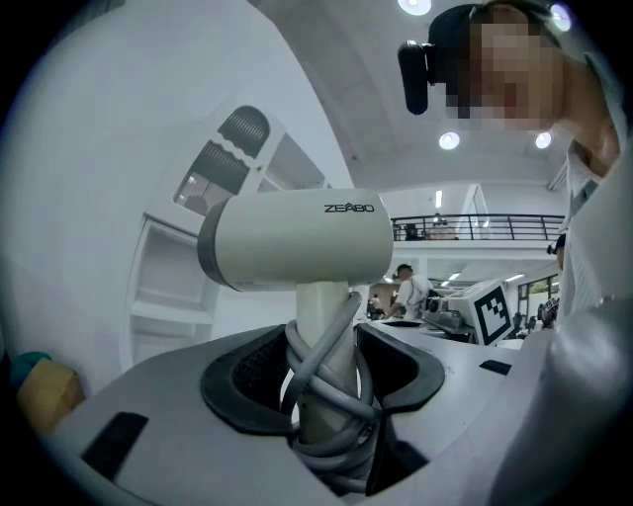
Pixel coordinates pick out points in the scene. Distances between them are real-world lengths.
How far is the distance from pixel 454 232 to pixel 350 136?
4276 mm

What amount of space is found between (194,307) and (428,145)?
610.0 cm

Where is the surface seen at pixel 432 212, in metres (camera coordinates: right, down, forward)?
(3.718, -1.306, 4.134)

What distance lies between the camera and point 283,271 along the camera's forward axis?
79mm

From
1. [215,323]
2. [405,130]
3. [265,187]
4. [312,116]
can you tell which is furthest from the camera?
[405,130]

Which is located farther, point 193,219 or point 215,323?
point 215,323

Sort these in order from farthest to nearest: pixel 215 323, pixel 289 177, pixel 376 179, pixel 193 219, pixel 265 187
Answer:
pixel 376 179, pixel 289 177, pixel 265 187, pixel 215 323, pixel 193 219

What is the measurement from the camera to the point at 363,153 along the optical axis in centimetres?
453.8

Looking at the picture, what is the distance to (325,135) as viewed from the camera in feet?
4.544

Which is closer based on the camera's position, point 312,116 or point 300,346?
point 300,346

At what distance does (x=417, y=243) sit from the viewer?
3.727 m

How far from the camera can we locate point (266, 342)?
0.209 ft

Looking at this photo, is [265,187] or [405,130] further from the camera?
[405,130]

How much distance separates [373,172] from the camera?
479.8cm

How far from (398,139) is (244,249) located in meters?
5.637

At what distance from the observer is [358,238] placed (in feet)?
0.251

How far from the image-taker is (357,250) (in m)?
0.077

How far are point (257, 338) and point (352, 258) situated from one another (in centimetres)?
6.3

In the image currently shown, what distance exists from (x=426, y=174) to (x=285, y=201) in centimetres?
577.4

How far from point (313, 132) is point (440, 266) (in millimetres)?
4553

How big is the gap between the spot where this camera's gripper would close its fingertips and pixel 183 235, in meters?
0.480

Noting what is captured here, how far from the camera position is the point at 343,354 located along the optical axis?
0.074 meters

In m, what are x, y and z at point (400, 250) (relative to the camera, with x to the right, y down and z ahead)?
(2.341, -0.065, 4.019)

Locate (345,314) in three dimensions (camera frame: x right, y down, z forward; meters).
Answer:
(0.014, 0.033, 0.076)

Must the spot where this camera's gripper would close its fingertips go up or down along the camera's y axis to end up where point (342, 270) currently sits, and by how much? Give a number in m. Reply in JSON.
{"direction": "up", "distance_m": 0.044}

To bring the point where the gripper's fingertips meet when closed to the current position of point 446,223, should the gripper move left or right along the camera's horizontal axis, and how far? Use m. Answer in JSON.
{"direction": "right", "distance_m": 3.726}

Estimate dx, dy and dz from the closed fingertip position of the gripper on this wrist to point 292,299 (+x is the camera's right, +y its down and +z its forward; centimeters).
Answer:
(-19.9, 28.7, 93.2)
